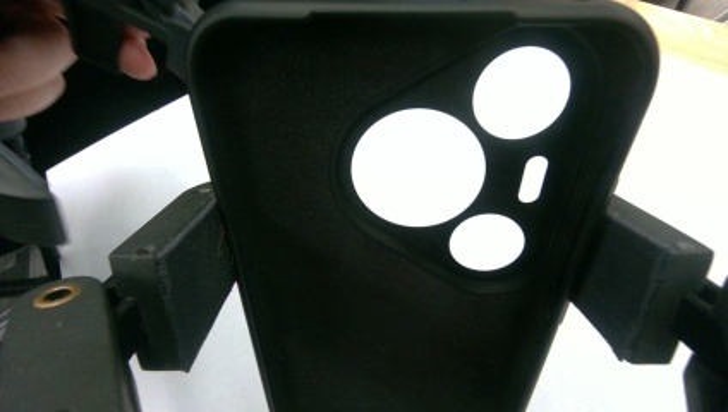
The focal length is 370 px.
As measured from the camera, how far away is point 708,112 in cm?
26.5

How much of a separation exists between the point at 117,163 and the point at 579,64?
413mm

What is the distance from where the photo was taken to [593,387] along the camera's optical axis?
0.18m

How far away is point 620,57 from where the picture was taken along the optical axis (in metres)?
0.06

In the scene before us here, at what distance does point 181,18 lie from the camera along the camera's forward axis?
0.402 ft

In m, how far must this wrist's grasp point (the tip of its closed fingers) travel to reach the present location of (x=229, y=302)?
0.18

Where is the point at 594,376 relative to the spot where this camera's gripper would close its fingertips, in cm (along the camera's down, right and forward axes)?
(7.8, 10.5, 7.0)

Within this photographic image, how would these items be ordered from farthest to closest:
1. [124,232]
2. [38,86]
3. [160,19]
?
1. [124,232]
2. [38,86]
3. [160,19]

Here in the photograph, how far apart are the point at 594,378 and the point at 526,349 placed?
12.8 centimetres

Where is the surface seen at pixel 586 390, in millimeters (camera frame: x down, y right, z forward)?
(90, 108, 180)

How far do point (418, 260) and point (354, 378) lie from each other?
46mm

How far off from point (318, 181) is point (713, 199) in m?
0.27

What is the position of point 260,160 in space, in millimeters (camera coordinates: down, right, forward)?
(-9, -20, 71)

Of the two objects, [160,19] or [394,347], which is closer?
[394,347]

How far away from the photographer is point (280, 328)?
9.4 centimetres

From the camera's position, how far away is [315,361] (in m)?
0.10

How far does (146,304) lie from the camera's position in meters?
0.06

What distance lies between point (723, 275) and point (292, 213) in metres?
0.24

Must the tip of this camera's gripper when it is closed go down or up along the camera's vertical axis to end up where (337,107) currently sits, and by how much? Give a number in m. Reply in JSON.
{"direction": "up", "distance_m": 0.024}

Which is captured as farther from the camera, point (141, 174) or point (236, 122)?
point (141, 174)

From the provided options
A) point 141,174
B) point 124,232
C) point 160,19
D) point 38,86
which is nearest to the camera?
point 160,19

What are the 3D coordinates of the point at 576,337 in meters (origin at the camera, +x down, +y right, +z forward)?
(0.069, 0.112, 0.195)

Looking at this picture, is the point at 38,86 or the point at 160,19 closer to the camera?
the point at 160,19

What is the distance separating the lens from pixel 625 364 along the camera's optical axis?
0.18m

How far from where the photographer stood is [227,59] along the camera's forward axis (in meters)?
0.07

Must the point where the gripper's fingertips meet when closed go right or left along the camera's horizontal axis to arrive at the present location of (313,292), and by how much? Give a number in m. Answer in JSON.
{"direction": "left", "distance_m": 0.020}

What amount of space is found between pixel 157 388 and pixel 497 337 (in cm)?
22.0
